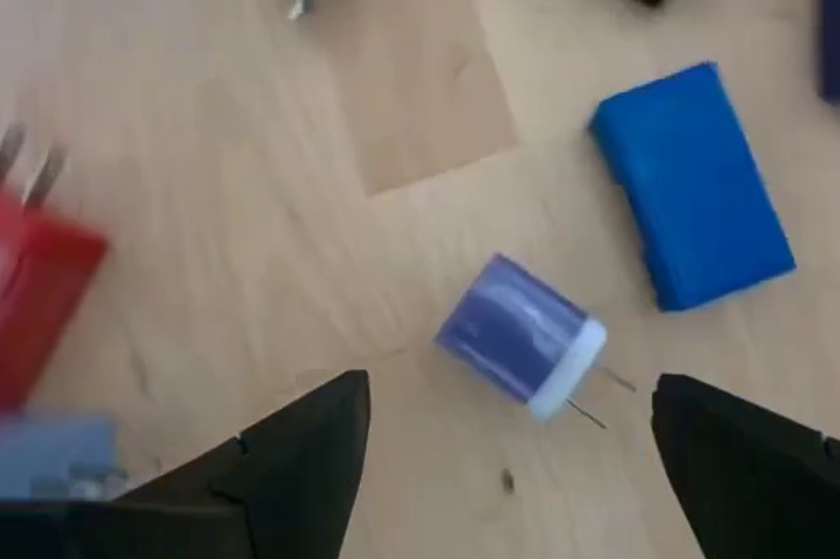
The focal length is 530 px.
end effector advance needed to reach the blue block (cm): 4.7
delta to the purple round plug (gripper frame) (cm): right: 0.4, up: 0.1, forward: 1.3
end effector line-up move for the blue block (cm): right: 5.2, up: 3.4
